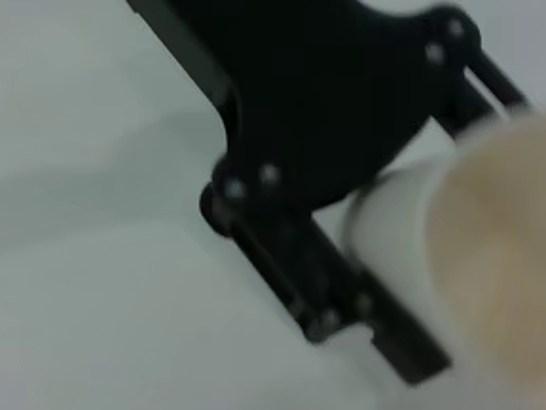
[request] Which of the two, point column 186, row 262 or point column 258, row 80, is further from the camera?
[reply] point column 186, row 262
[request] is the camera less than 0.19m away from point column 254, row 321
Write 1 for yes and 0 for no.
[reply] 0
[request] From the camera's point of view, is point column 272, row 101 or point column 99, row 350 farther away?
[reply] point column 99, row 350
